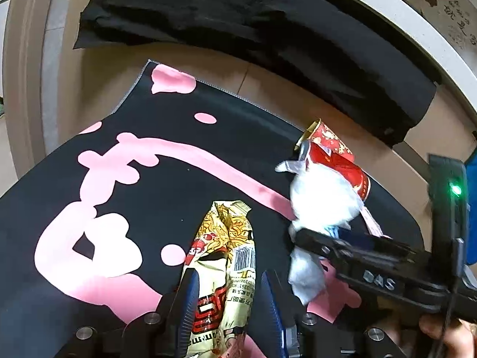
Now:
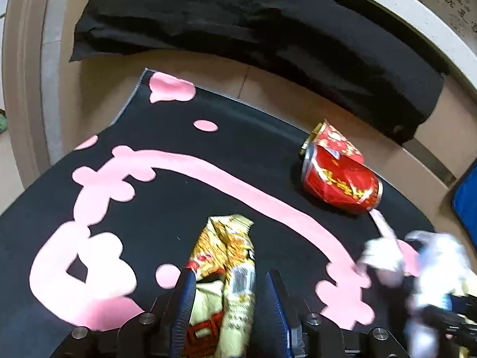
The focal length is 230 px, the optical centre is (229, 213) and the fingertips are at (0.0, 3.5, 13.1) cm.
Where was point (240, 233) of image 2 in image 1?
[242, 216]
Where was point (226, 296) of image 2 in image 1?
[228, 273]
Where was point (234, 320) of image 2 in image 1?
[237, 294]
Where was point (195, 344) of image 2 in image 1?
[199, 318]
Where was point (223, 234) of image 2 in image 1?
[225, 217]
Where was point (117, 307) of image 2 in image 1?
[123, 283]
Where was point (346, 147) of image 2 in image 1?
[338, 145]
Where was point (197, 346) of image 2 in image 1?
[201, 320]
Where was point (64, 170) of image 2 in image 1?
[69, 154]
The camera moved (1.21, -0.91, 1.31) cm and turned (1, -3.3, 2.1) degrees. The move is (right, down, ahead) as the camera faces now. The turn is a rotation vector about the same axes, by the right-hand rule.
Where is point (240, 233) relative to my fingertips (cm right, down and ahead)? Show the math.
Match in image 1: (242, 216)
Lens distortion: small
Without the rotation = (242, 216) rotated by (-1, 3.3, -2.1) degrees = (256, 219)
Disparity in x = 256 - 240 = 16 px
Pixels from centre = 256 - 229 = 27 px
Depth = (focal length * move right - pixels from centre * move ahead) / disparity = (230 * 1.21 - 27 * 1.31) / 16 = (278.3 - 35.37) / 16 = 242.93 / 16 = 15.2 cm
Right of the camera = (x - centre x) * depth / focal length = (240 - 229) * 15.2 / 230 = 0.7 cm
Down from the camera = (y - centre y) * depth / focal length = (233 - 213) * 15.2 / 230 = 1.3 cm
Offset = (right, down, depth) - fingertips = (0.7, 1.3, 15.2) - (0.0, 3.5, 13.1) = (0.7, -2.2, 2.1) cm
Between the fingers? no
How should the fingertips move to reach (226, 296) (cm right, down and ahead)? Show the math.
Match in image 1: (228, 273)
Lens distortion: too large to triangulate
Depth ~ 13.0 cm
Right of the camera ~ -0.2 cm
Down from the camera ~ 4.9 cm
Offset = (right, down, depth) - fingertips = (-0.2, 4.9, 13.0) - (0.0, 3.5, 13.1) = (-0.2, 1.4, -0.1) cm
Between the fingers? maybe
